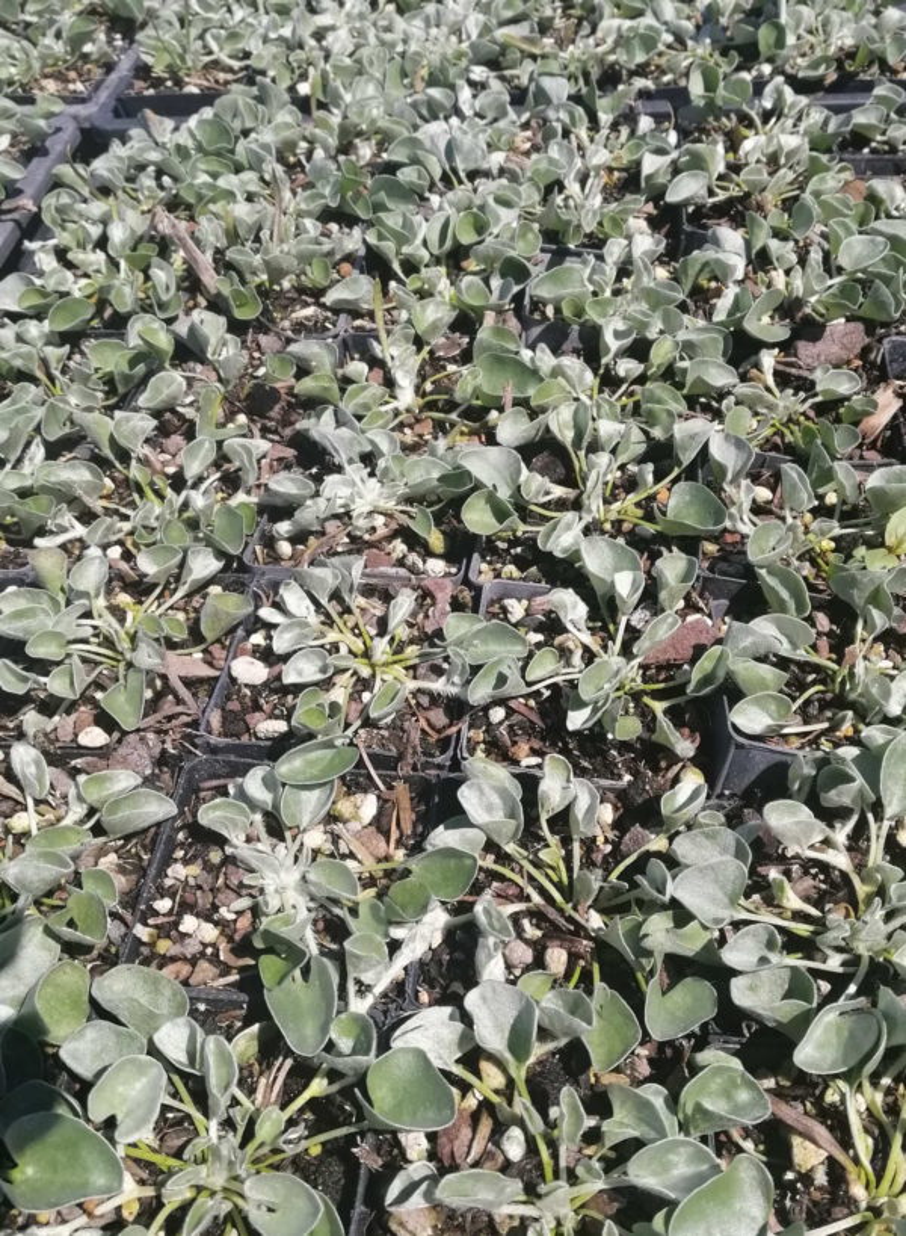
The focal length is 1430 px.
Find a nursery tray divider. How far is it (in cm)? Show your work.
Pixel: (171, 837)
Endpoints: (132, 961), (210, 756)
Apparent span = sqrt((210 - 132)^2 + (961 - 756)^2) = 219 px
Real span ≈ 4.8 cm
Depth = focal length * real span / apparent span = 1430 * 4.8 / 219 = 31.3 cm
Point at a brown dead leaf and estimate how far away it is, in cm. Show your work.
Pixel: (186, 248)
Endpoints: (156, 207), (216, 293)
Apparent span = sqrt((216 - 156)^2 + (293 - 207)^2) = 105 px
Real span ≈ 3.0 cm
Depth = focal length * real span / apparent span = 1430 * 3.0 / 105 = 40.9 cm
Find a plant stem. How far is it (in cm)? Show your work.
Pixel: (538, 1137)
Endpoints: (518, 1075), (551, 1183)
Apparent span = sqrt((551 - 518)^2 + (1183 - 1075)^2) = 113 px
Real span ≈ 2.0 cm
Depth = focal length * real span / apparent span = 1430 * 2.0 / 113 = 25.3 cm
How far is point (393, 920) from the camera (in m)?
0.282
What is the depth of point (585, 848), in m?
0.301
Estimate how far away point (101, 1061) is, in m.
0.265
